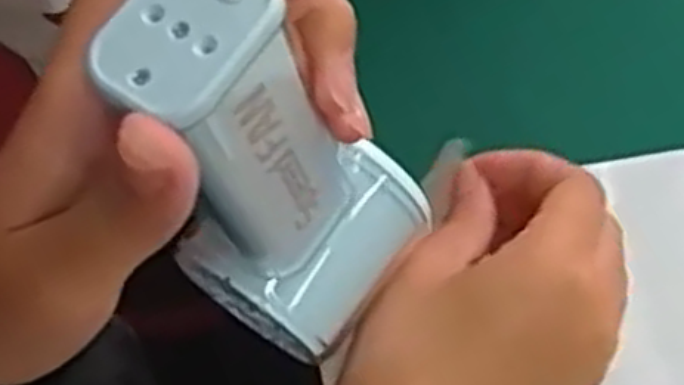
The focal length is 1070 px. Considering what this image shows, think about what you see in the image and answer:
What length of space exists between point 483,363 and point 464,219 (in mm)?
60

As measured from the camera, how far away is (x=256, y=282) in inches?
11.79

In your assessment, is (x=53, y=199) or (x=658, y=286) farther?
(x=658, y=286)

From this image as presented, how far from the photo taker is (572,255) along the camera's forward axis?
0.308 meters

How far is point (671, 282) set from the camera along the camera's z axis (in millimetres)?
389

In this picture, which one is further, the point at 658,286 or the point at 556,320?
the point at 658,286

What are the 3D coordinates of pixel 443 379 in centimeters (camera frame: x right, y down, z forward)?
(2.9, 5.3, 30.5)

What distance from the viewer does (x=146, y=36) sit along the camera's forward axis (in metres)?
0.214

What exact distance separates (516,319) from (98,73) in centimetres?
14.9

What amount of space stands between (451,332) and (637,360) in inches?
4.14

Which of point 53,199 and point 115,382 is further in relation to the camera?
point 115,382

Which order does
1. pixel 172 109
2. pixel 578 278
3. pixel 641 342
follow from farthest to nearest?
pixel 641 342 > pixel 578 278 > pixel 172 109

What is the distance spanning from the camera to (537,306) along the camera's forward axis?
1.003ft

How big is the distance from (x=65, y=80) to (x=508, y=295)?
0.144 m

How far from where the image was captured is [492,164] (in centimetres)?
36.3

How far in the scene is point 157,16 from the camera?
8.49 inches

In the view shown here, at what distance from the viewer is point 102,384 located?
0.333 meters

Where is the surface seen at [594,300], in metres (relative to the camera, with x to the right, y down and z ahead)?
(0.073, 0.031, 0.311)

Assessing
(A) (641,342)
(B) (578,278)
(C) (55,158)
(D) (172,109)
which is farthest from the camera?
(A) (641,342)

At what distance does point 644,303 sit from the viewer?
0.387 meters

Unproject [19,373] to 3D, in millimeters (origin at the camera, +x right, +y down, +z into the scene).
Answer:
(-76, 43, 252)

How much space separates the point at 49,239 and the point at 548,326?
0.148 m

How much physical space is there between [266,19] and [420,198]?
4.79 inches
